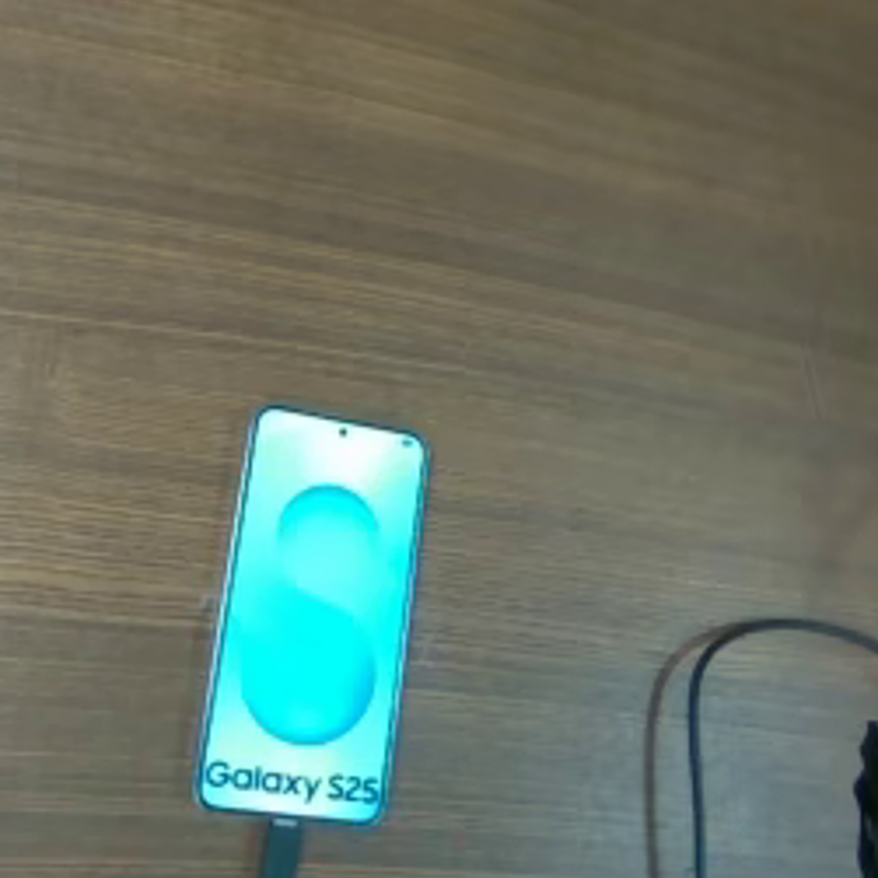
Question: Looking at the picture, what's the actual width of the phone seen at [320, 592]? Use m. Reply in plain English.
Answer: From the image, the width of the phone seen at [320, 592] is estimated at 0.072 m.

